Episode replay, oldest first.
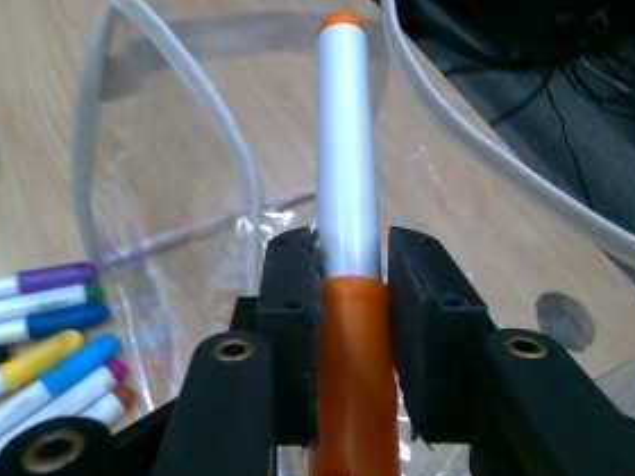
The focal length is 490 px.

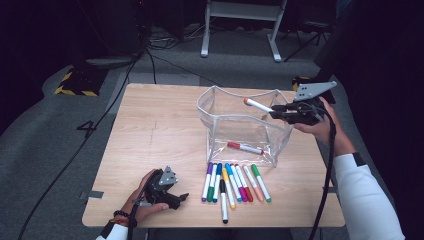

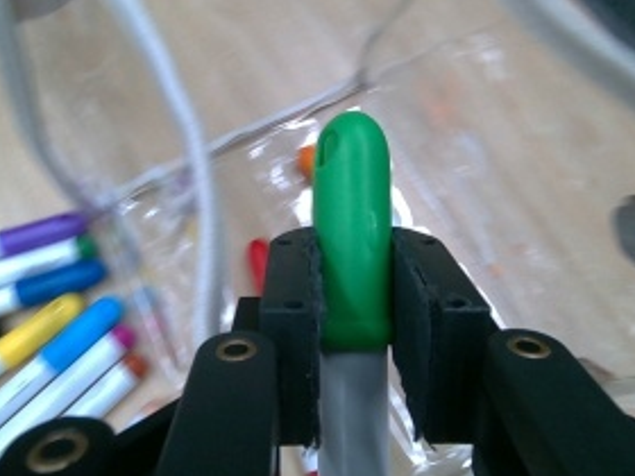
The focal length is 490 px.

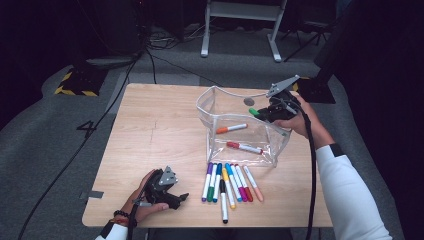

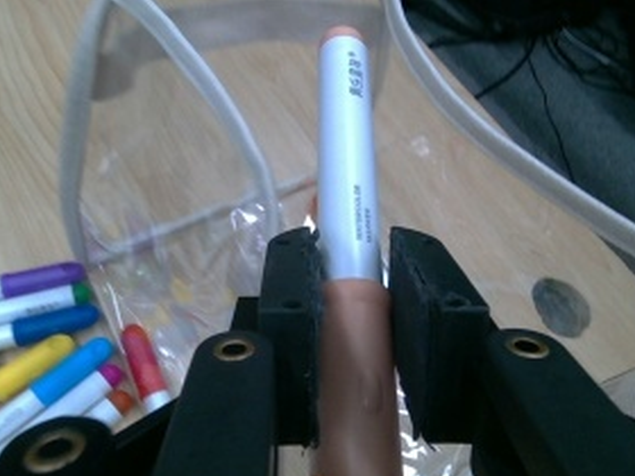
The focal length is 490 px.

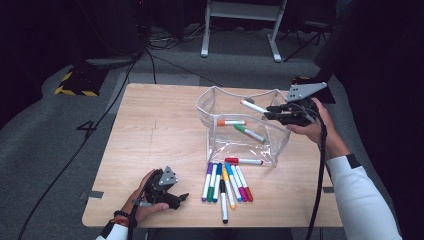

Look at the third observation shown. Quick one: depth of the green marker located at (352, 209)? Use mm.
Roughly 99 millimeters from the viewpoint.
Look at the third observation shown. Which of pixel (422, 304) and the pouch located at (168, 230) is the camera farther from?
The pouch located at (168, 230), by depth.
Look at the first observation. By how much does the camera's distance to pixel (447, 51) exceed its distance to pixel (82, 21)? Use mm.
1222 millimeters, approximately.
